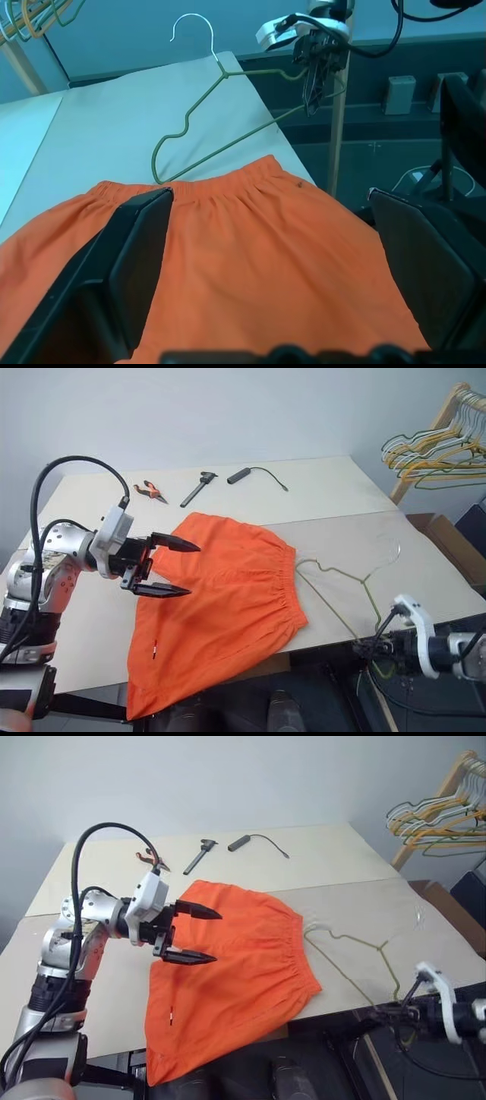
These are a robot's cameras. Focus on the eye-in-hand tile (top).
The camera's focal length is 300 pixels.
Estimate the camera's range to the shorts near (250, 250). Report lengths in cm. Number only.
27.5
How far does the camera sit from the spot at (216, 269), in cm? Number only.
26.1
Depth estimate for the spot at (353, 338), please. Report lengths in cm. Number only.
20.5
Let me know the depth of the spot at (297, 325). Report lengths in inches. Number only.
8.6
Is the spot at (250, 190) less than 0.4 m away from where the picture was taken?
Yes.
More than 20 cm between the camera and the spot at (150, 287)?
No.
